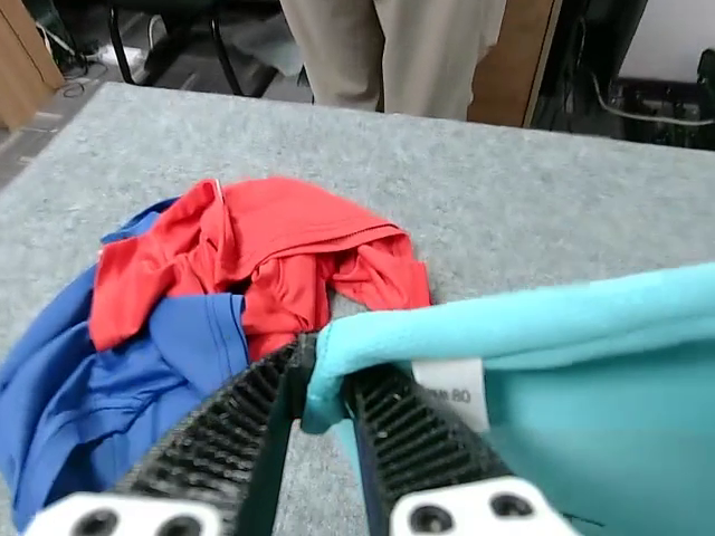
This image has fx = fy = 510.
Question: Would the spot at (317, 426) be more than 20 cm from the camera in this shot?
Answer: no

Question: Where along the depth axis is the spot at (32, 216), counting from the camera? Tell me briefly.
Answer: In this image, the depth of the spot at (32, 216) is roughly 54.7 cm.

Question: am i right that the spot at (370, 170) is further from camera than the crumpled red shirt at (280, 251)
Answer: yes

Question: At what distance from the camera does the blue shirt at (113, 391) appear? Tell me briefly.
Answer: The camera is separated from the blue shirt at (113, 391) by 38.8 cm.

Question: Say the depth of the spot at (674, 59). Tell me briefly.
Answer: From the lens, the spot at (674, 59) is about 126.8 cm away.

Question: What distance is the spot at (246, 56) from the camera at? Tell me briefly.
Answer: Looking through the camera, the spot at (246, 56) is about 177.9 cm away.

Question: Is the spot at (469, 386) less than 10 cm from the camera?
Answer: no

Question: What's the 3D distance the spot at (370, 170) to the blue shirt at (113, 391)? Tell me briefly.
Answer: The distance from the spot at (370, 170) to the blue shirt at (113, 391) is 30.8 cm.

